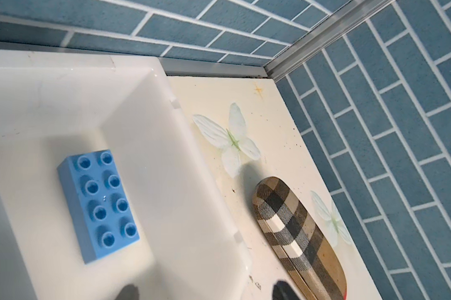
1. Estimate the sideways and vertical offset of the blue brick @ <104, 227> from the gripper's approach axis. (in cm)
Shift 6cm to the left and 5cm down.
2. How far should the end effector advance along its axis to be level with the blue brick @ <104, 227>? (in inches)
3in in the pointing direction.
